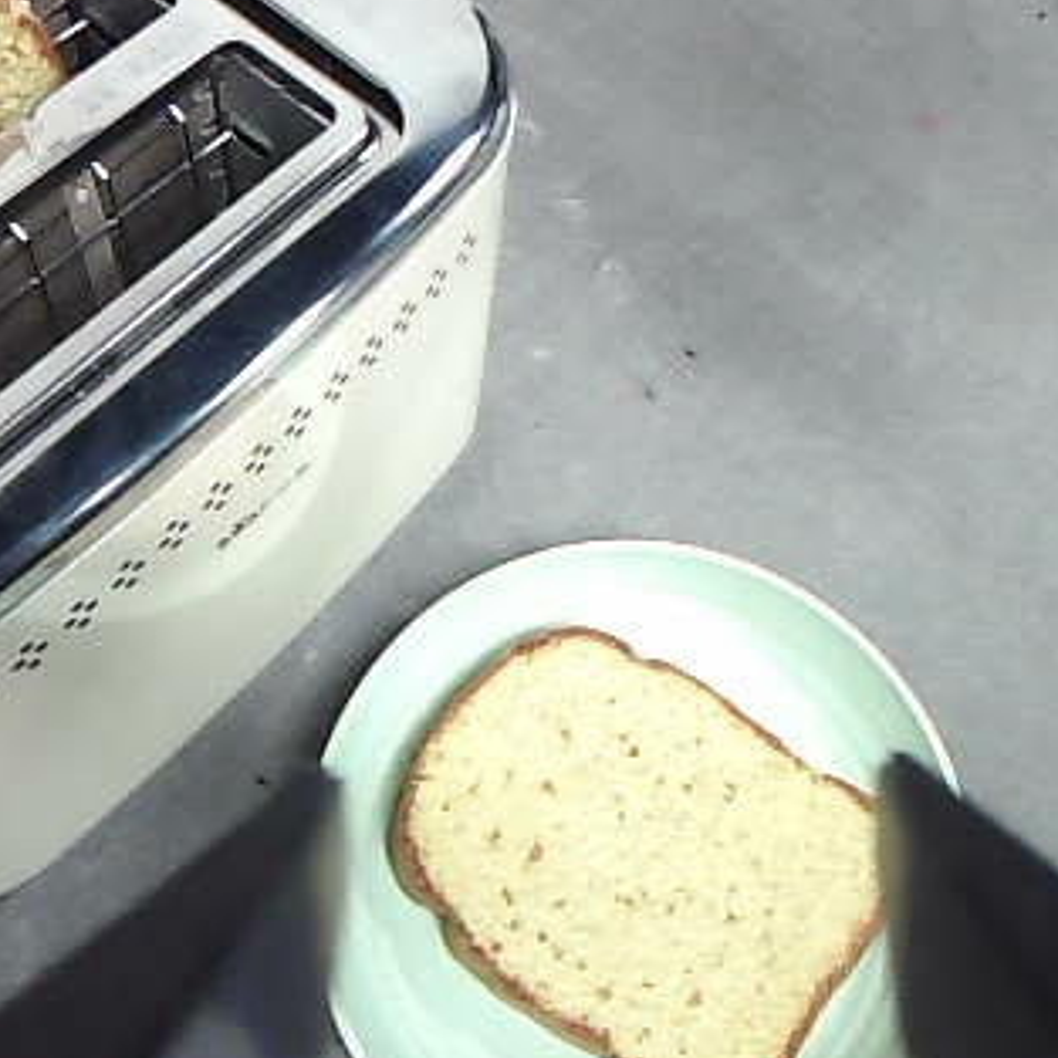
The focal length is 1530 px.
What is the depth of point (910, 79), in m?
0.67
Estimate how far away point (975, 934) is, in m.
0.09
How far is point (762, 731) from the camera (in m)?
0.47
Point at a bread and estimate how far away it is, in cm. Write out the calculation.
Location: (630, 856)
Edges: (428, 741), (819, 1007)
Size in the image = √((819 - 428)² + (1007 - 741)²) = 473 px
Actual size ≈ 13.4 cm
Distance = focal length × actual size / size in the image = 1530 × 13.4 / 473 = 43.3 cm
